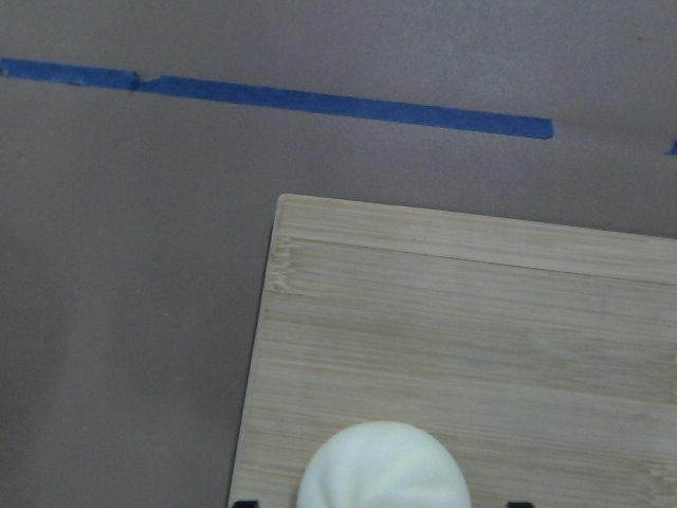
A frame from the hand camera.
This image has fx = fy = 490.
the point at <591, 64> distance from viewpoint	229mm
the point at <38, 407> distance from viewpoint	205mm
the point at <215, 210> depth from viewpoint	218mm
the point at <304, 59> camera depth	230mm
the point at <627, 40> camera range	231mm
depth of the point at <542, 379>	187mm
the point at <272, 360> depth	190mm
